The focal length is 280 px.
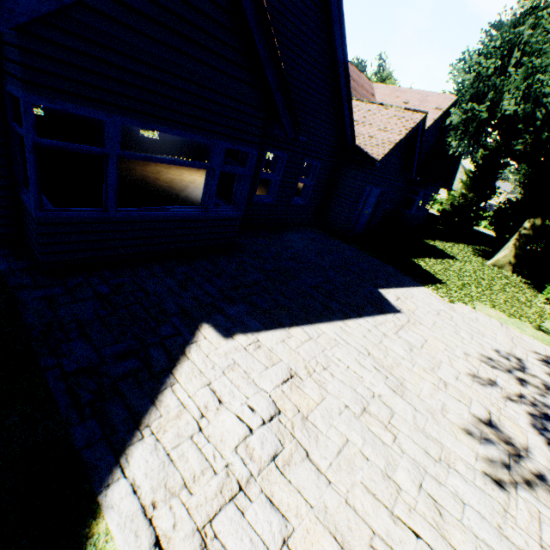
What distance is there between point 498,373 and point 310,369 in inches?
174

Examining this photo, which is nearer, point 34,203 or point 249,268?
point 34,203

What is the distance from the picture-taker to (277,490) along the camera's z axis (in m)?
2.70

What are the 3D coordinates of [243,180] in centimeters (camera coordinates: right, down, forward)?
(-77, -230, 671)

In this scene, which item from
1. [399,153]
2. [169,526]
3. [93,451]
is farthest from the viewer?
[399,153]

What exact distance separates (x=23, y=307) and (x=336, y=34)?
925 centimetres

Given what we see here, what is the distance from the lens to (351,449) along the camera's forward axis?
330 centimetres

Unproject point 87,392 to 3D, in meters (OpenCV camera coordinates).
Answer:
(-2.05, 1.28, 3.01)

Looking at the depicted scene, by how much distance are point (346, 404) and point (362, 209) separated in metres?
10.2

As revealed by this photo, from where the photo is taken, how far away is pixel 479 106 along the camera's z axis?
12766 mm

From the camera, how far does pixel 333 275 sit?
7879 millimetres

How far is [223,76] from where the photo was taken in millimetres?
4980

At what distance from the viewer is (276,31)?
6516mm

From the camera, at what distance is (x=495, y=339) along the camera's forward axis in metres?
7.23

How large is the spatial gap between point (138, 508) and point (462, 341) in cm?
708

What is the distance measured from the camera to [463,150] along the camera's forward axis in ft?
44.2

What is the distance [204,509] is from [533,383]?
6962mm

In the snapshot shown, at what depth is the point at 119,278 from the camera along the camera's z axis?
4.95 meters

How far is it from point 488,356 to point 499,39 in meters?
13.8

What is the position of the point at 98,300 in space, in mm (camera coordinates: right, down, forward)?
(-2759, 396, 4297)

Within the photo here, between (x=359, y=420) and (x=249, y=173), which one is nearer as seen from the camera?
(x=359, y=420)

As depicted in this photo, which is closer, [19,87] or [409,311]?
[19,87]

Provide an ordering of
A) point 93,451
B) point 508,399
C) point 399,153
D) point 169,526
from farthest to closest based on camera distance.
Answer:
point 399,153
point 508,399
point 93,451
point 169,526
